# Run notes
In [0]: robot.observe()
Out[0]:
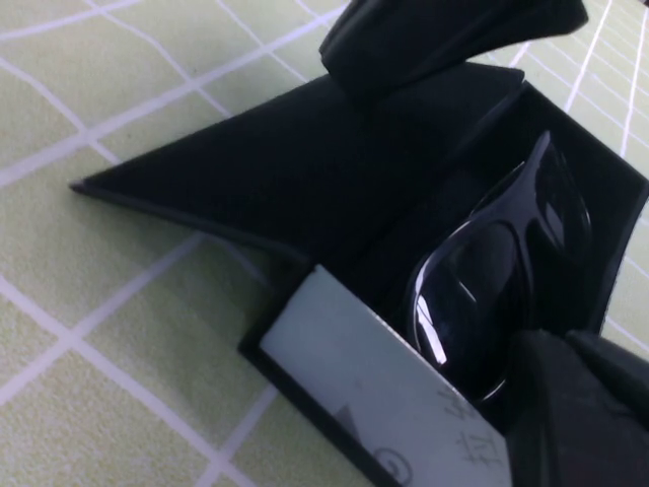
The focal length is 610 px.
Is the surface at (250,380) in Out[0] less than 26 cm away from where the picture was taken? yes
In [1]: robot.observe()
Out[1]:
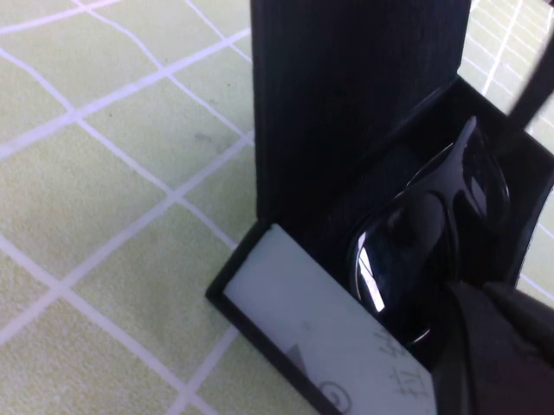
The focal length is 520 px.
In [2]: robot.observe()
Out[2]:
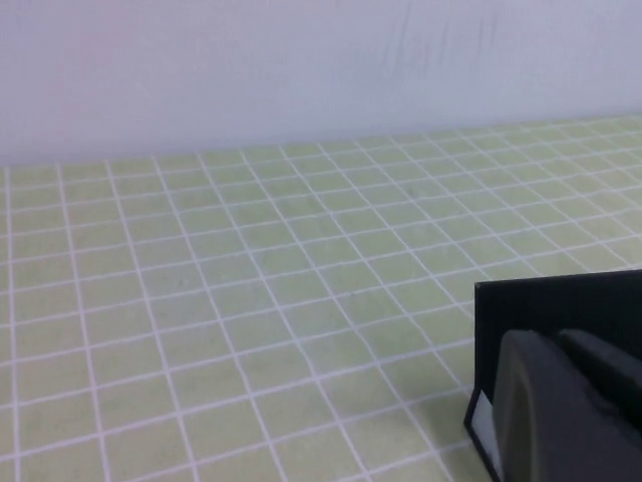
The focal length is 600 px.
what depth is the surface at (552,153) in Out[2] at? approx. 81.6 cm
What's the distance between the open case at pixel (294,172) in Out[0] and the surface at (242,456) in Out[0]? approx. 7.5 cm
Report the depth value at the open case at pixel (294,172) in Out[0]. approx. 16.6 cm
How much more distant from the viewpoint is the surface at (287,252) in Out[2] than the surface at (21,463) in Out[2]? approx. 20.9 cm
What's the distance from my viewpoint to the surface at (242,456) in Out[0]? approx. 13.1 cm
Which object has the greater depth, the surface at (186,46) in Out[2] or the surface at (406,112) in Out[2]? the surface at (406,112) in Out[2]
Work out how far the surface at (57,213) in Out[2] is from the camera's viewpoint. approx. 61.5 cm
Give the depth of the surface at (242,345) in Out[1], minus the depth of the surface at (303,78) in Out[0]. -9.2 cm
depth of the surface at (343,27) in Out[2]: approx. 71.2 cm
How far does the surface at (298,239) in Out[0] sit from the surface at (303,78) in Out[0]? approx. 11.0 cm
